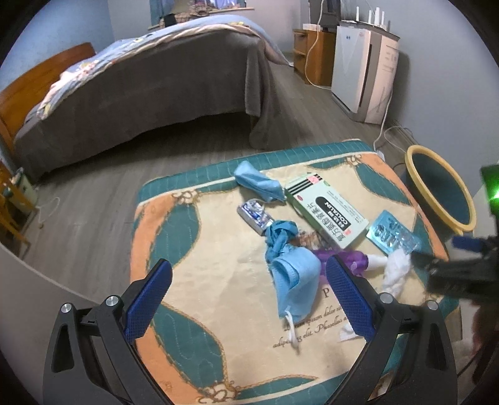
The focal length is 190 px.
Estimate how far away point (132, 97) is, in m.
0.578
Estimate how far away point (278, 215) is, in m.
0.281
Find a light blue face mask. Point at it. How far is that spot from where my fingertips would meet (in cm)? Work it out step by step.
Where the fingertips would meet: at (249, 255), depth ≈ 13.1 cm
Light blue face mask: at (248, 178), depth ≈ 27.5 cm
Ahead = object depth − fingertip depth = 27.5 − 13.1 = 14.4 cm
Right of the fingertips ≈ -0.2 cm
Down from the fingertips ≈ -7.5 cm
Distance = √(ahead² + right² + down²) = √(14.4² + (-0.2)² + (-7.5)²) = 16.2 cm
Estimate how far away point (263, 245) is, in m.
0.255
